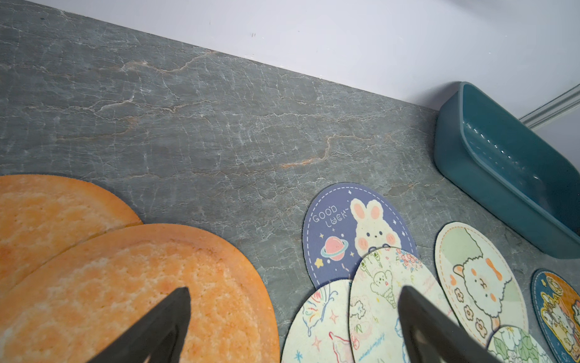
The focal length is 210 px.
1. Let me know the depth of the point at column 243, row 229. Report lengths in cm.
23.9cm.
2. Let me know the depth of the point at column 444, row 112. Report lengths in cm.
45.5cm.
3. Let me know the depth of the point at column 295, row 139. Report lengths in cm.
32.0cm.
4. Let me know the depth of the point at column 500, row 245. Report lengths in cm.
38.6cm.
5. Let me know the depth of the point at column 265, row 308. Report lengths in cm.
21.0cm.
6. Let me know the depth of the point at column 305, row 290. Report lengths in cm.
23.6cm.
